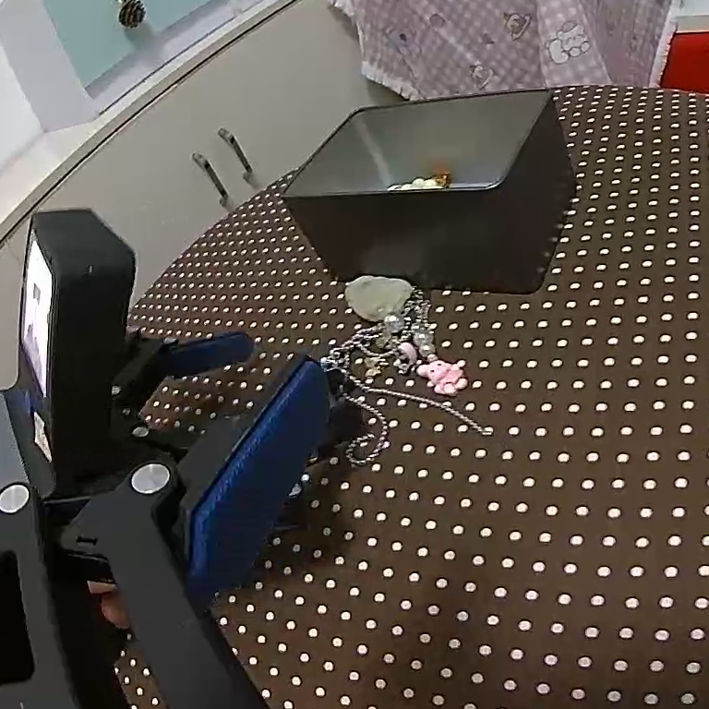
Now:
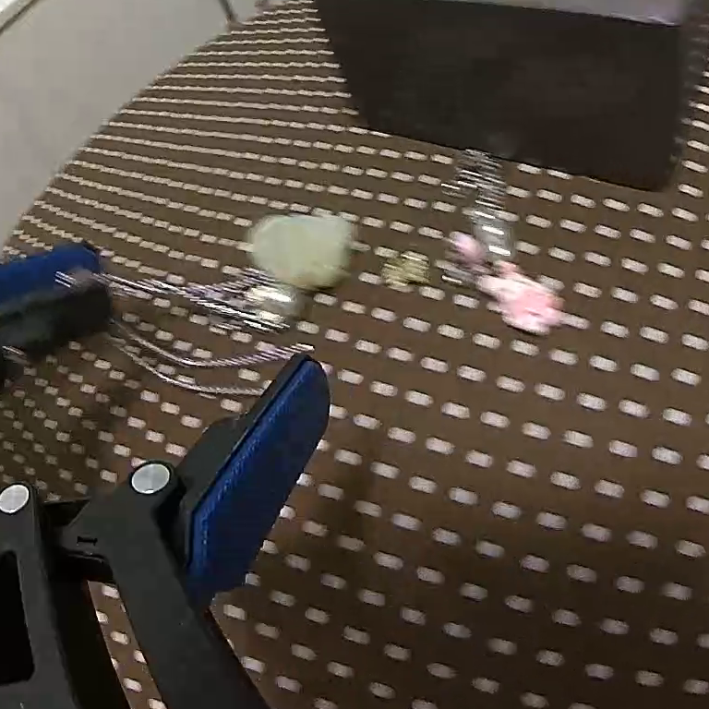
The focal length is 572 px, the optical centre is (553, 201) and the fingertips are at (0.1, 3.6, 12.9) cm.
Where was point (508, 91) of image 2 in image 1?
[432, 241]
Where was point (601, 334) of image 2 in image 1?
[495, 390]
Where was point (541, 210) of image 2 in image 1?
[455, 319]
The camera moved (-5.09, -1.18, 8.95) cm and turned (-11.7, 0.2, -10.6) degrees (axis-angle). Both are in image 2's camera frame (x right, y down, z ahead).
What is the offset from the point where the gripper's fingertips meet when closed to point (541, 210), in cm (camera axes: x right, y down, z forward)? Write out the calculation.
In image 1: (455, 319)
Lens distortion: small
Without the rotation = (455, 319) rotated by (11.7, -0.2, 10.6) degrees = (446, 181)
Shift in x = 446 - 541 = -95 px
Pixels from centre = 446 - 553 = -107 px
Depth = (focal length · move right - pixels from centre · move ahead) / shift = (572 · (-5.09) - (-107) · 8.95) / (-95) = (-2911.48 - (-957.65)) / (-95) = -1953.83 / (-95) = 20.6 cm
Right of the camera = (x - centre x) · depth / focal length = (541 - 553) · 20.6 / 572 = -0.4 cm
Down from the camera = (y - centre y) · depth / focal length = (210 - 201) · 20.6 / 572 = 0.3 cm
From the fingertips = (right, down, depth) - fingertips = (-0.4, 0.3, 20.6) - (0.1, 3.6, 12.9) = (-0.5, -3.3, 7.7) cm
Is that point where the fingertips would close? no
